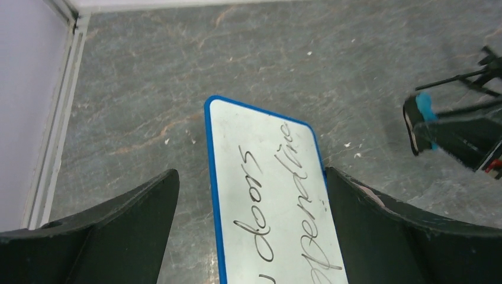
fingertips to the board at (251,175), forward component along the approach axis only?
About 7.8 centimetres.
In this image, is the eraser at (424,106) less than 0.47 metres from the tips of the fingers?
Yes.
